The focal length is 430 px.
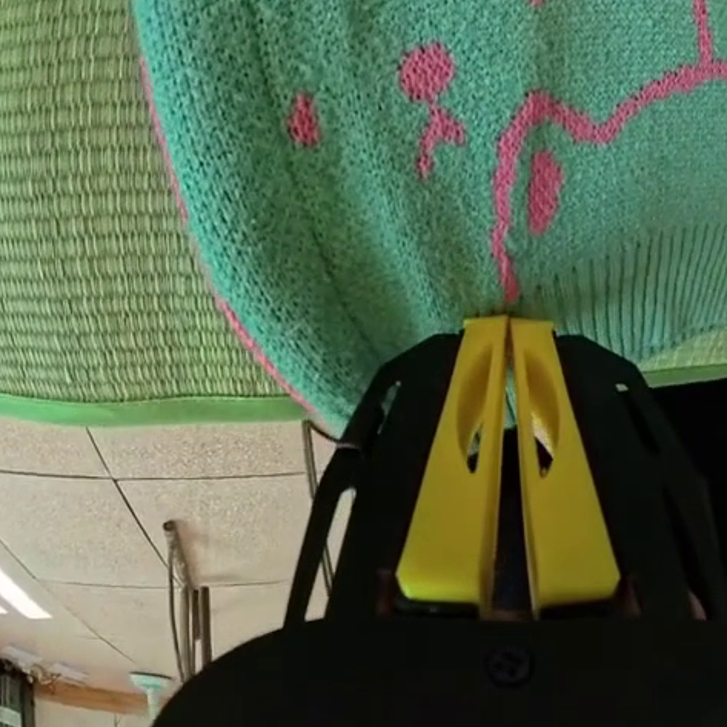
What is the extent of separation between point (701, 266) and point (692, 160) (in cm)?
5.9

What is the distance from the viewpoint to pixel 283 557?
138.0cm

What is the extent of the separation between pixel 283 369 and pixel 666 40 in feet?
0.58

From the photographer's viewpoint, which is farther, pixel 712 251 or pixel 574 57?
pixel 712 251

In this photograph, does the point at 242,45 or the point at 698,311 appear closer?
the point at 242,45

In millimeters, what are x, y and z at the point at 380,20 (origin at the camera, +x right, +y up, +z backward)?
(-3, 93, -99)

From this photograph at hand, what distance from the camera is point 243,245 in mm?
120

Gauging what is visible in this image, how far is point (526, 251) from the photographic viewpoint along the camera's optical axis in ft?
0.49

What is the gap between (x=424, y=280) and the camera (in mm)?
149

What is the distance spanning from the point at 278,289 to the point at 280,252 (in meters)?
0.01

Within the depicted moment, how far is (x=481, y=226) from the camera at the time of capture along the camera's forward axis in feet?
0.46

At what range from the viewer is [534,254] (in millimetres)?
150

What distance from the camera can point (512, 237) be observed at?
0.14 m

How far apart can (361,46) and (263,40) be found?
27 millimetres

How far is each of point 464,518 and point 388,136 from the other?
106 mm

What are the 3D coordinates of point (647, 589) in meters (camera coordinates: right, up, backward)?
(0.041, -0.037, -0.052)

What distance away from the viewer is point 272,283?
4.98 inches

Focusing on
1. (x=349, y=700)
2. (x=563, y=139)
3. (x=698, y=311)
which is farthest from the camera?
(x=698, y=311)

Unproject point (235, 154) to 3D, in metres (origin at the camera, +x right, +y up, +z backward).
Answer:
(-0.036, 0.053, -0.107)

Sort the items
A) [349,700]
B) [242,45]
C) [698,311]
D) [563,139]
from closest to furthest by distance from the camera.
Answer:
[349,700]
[242,45]
[563,139]
[698,311]

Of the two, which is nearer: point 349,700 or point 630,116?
point 349,700

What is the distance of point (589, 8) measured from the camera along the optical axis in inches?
3.81

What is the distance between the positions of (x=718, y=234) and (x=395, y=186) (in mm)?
161
